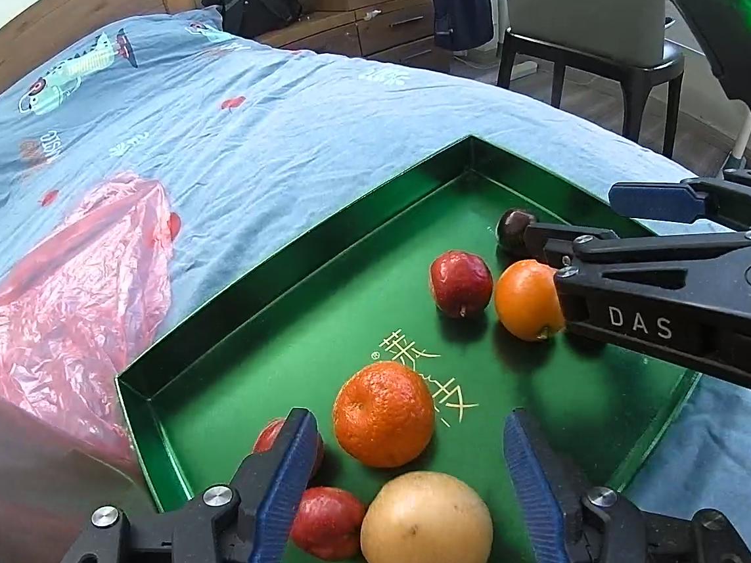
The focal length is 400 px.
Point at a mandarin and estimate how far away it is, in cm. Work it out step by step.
Pixel: (381, 415)
Edge pixels: (384, 361), (384, 468)
Apparent size = 468 - 361 = 107 px
Real size ≈ 4.5 cm
Distance from the camera = focal length · real size / apparent size = 400 · 4.5 / 107 = 16.8 cm
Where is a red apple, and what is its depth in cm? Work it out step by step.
Pixel: (461, 283)
Edge pixels: (461, 250), (461, 318)
Apparent size = 318 - 250 = 68 px
Real size ≈ 3.5 cm
Distance from the camera = focal length · real size / apparent size = 400 · 3.5 / 68 = 20.6 cm
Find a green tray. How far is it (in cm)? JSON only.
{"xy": [299, 258], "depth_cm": 24.2}
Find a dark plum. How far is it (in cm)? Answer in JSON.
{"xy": [511, 228], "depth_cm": 23.0}
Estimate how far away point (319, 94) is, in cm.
45.4
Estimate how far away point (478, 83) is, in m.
0.428
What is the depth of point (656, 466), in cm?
15.7
